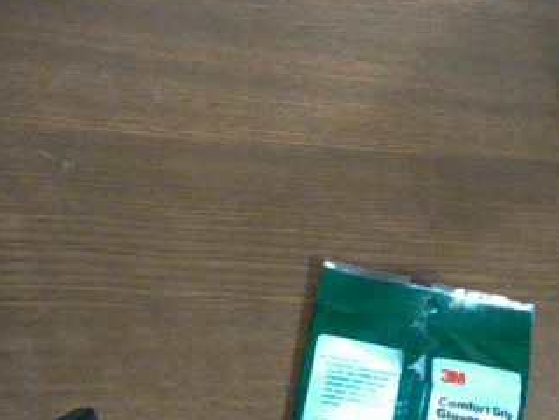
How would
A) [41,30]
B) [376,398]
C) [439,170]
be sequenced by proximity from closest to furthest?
[376,398] < [439,170] < [41,30]

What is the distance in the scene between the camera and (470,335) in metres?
0.335

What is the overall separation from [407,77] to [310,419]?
23.6 centimetres

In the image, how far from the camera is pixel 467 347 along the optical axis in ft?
1.088

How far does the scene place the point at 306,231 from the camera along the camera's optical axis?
0.360 m

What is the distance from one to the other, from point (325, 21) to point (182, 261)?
19.3cm

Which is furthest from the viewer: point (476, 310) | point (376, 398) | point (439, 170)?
point (439, 170)

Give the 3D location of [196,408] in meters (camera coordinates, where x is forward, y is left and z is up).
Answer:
(0.329, 0.045, -0.112)

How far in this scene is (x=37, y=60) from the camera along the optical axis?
1.287 feet

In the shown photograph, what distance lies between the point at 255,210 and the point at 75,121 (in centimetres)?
12.2

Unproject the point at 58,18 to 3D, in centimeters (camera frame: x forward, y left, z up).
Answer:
(40.1, 13.8, 12.2)

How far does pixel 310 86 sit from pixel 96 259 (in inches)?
6.78

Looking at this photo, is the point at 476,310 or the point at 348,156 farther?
the point at 348,156

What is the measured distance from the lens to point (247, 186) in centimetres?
36.9

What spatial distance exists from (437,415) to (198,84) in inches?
10.11

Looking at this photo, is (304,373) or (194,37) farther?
(194,37)

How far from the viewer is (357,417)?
0.318 metres

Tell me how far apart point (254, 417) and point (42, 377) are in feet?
0.382

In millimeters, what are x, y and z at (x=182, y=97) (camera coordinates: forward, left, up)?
(386, 59, 72)

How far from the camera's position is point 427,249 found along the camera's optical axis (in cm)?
35.7

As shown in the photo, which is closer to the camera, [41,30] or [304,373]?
[304,373]

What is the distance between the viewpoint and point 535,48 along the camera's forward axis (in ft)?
1.324

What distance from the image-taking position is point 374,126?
0.382 meters
